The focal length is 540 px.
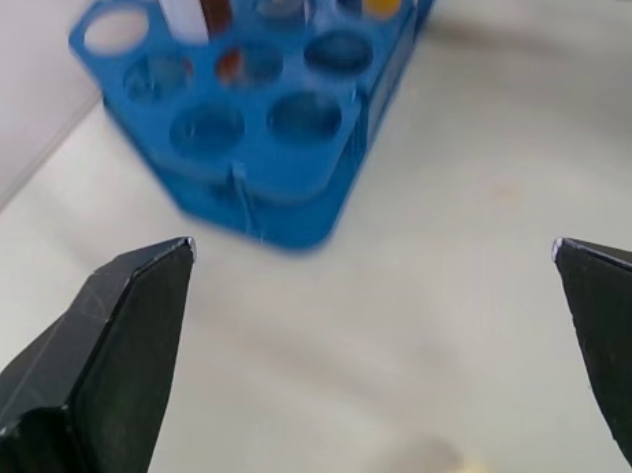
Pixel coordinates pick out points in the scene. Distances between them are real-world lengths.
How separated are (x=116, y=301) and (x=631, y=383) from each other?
75 mm

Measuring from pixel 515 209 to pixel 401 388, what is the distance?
0.296 ft

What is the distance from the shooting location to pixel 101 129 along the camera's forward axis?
0.248 meters

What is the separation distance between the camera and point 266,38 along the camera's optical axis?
0.701 ft

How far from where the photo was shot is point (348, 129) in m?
0.191

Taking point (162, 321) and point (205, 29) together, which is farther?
point (205, 29)

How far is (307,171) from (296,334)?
6.0cm

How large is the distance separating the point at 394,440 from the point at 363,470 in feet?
0.046

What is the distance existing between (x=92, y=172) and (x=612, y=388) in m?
0.217

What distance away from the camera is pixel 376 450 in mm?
178

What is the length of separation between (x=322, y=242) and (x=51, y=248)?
0.111 meters

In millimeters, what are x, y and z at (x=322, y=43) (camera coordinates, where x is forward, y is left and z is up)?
(215, -3, 78)

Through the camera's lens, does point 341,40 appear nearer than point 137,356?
No

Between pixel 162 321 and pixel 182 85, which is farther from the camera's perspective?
pixel 182 85

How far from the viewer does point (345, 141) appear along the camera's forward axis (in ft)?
0.625

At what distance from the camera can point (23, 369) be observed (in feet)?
0.211

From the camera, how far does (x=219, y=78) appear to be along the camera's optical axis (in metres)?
0.210

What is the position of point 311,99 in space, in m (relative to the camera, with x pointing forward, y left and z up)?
(0.202, 0.002, 0.052)

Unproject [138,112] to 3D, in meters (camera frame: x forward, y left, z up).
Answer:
(0.202, 0.066, 0.046)

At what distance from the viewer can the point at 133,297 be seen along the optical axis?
2.97 inches

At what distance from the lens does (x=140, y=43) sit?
0.717 ft
